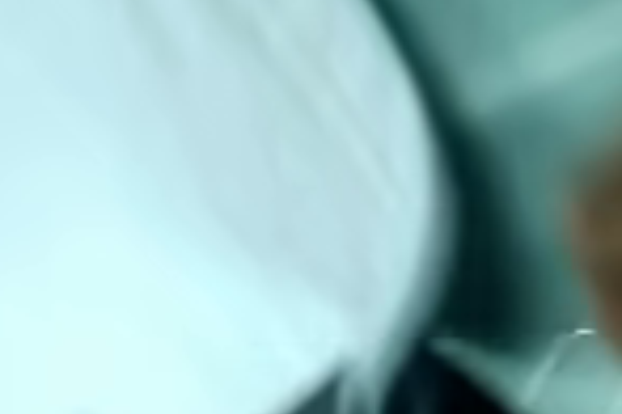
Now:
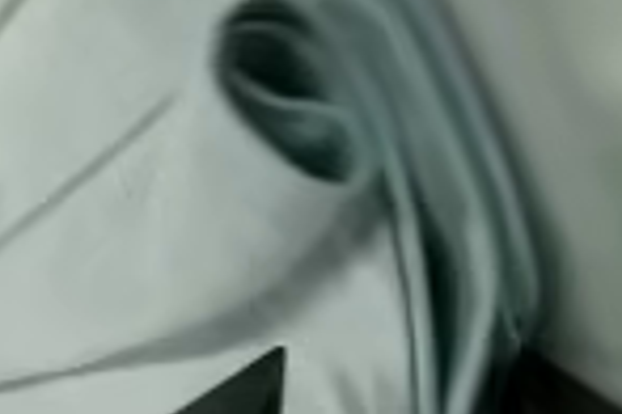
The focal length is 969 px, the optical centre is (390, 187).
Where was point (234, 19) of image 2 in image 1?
out of view
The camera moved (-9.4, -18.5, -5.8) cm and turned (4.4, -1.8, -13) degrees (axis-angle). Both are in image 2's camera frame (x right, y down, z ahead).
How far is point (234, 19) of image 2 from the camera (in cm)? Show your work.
Same point in image 1: out of view, so can't triangulate
Depth ≈ 18.2 cm
